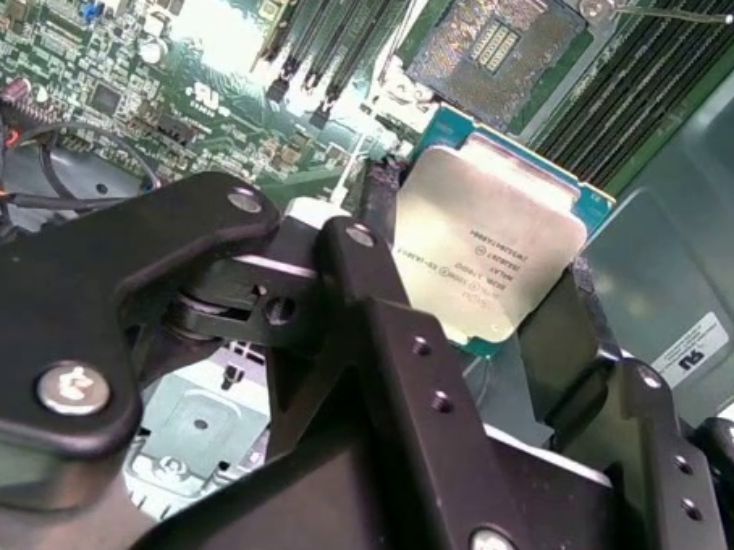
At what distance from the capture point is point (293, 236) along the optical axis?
0.380 feet

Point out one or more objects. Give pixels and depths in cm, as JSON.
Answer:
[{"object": "cpu", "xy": [487, 264], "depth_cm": 14.6}, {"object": "thin locking lever", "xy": [681, 15], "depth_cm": 24.5}]

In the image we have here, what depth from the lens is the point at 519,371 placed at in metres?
0.308

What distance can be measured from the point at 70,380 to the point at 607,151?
0.267 metres

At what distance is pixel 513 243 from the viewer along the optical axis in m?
0.143

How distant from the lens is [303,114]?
29.1 centimetres

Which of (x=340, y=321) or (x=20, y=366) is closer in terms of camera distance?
(x=20, y=366)

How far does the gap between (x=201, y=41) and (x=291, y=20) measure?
0.041 metres

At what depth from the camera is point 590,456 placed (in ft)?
0.350

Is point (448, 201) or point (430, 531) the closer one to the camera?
point (430, 531)

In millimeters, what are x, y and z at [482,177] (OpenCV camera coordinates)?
(25, -21, 136)

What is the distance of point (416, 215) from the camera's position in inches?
5.53

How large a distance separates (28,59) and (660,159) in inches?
11.13

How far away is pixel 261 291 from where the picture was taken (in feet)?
0.352

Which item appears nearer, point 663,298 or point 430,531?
point 430,531

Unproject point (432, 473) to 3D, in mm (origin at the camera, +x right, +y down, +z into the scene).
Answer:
(7, 21, 67)

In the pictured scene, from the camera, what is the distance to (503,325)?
155 millimetres
